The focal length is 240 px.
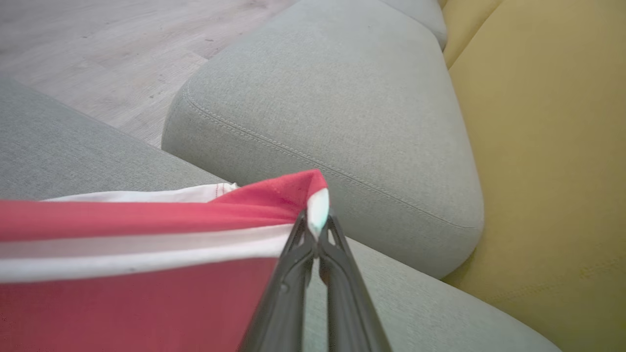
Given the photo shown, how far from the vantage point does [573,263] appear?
11.50 inches

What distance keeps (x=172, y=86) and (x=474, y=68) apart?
40.94 inches

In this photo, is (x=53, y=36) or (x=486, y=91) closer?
(x=486, y=91)

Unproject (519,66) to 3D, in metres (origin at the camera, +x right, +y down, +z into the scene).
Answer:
(0.510, -0.322, 0.573)

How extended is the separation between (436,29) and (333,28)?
2.951ft

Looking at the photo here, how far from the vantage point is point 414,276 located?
24.9cm

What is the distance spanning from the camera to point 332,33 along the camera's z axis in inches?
21.52

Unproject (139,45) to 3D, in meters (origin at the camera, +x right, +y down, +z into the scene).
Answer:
(-0.659, -0.574, 0.885)

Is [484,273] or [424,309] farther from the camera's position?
[484,273]

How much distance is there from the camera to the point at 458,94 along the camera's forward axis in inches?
32.66

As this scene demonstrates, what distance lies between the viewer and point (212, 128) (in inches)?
13.44

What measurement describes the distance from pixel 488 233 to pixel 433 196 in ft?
0.484

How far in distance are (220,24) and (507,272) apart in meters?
1.470

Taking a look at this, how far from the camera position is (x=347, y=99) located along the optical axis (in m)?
0.404

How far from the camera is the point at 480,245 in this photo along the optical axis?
1.395ft

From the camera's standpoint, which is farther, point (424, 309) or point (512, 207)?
point (512, 207)

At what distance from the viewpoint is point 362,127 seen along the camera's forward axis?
15.01 inches

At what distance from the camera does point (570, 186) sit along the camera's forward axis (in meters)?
0.325

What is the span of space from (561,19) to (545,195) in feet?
1.572

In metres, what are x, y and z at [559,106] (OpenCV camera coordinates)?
(0.433, -0.159, 0.405)

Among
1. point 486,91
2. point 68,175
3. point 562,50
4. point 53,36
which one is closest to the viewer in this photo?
point 68,175

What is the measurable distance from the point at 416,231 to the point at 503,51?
27.20 inches

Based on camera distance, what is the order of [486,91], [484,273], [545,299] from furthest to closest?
[486,91] → [484,273] → [545,299]
